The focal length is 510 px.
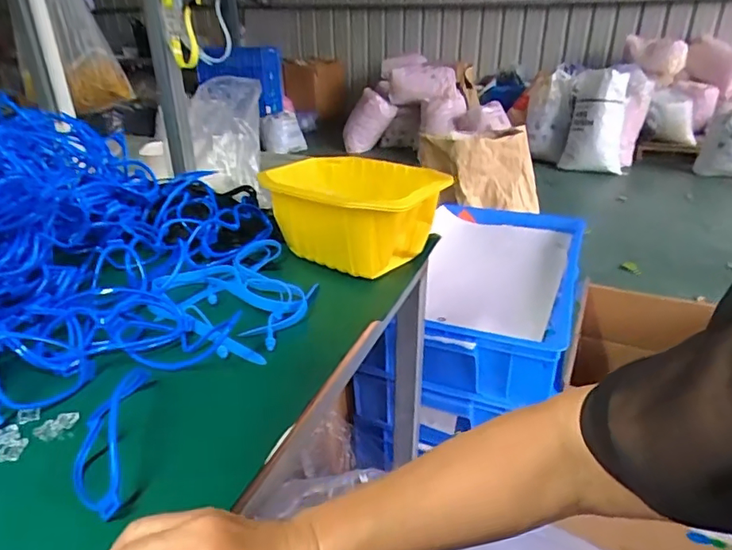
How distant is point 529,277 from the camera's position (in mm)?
1419

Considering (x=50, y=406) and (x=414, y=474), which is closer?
(x=414, y=474)

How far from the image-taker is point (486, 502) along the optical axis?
333 mm

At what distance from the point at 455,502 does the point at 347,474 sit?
2.036 feet

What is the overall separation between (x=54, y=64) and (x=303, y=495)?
2.942ft

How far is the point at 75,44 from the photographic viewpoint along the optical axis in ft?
3.077

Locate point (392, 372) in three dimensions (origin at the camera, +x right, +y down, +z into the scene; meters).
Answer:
(0.052, 0.191, 1.008)

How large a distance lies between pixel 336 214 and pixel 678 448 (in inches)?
16.77

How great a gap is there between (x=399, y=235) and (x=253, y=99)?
1.626 feet

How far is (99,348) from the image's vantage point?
504mm

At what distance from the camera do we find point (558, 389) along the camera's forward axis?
0.882 m

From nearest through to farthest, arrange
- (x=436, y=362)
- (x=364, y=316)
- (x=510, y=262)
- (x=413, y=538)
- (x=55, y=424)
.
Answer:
(x=413, y=538), (x=55, y=424), (x=364, y=316), (x=436, y=362), (x=510, y=262)

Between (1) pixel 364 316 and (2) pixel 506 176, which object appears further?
(2) pixel 506 176

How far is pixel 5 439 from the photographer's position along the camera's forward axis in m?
0.419

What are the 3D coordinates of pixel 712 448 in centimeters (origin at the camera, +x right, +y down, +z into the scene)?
(16.4, 8.2, 24.3)

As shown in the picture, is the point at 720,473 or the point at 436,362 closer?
the point at 720,473

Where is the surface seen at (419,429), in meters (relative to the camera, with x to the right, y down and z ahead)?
(0.108, 0.310, 1.031)

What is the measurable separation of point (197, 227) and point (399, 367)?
42.7 centimetres

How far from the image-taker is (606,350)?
4.574 ft

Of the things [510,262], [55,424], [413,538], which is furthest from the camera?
[510,262]

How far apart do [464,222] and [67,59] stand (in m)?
0.961

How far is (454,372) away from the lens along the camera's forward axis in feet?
3.053

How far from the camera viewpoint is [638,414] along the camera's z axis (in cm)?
28.0
